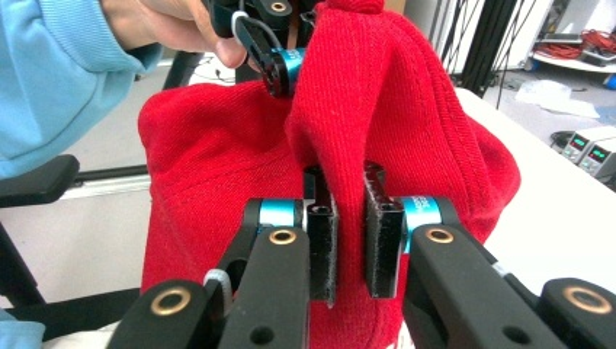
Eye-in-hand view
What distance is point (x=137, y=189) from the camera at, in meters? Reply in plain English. Seen from the camera, point (x=137, y=189) lies at a depth of 1.529 m.
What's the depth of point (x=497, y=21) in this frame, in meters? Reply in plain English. Point (x=497, y=21) has a depth from the camera of 1.158 m.
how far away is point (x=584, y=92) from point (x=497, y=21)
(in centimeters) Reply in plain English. The straight-line distance between point (x=497, y=21) and point (x=584, y=92) is 161.2 cm.
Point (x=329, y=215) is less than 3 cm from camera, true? no
